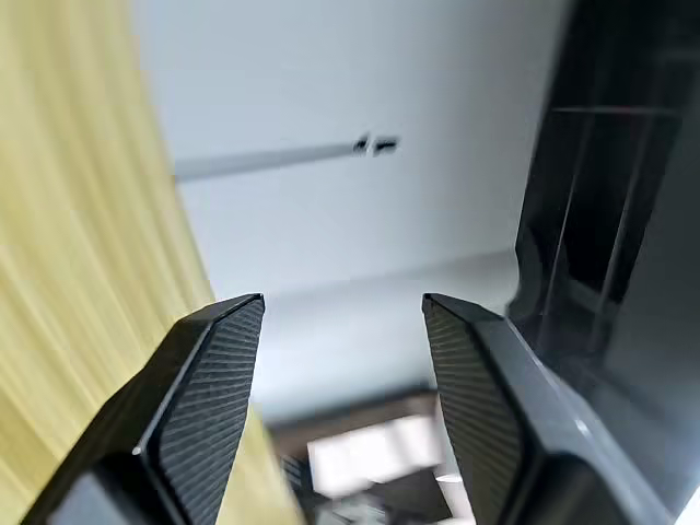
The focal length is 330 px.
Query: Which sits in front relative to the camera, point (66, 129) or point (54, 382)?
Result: point (54, 382)
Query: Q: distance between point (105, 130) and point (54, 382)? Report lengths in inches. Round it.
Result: 14 in
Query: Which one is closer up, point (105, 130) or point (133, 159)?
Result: point (105, 130)
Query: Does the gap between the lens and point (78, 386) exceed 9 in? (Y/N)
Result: Y
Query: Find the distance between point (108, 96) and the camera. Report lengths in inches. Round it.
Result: 19 in
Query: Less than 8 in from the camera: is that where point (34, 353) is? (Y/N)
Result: N
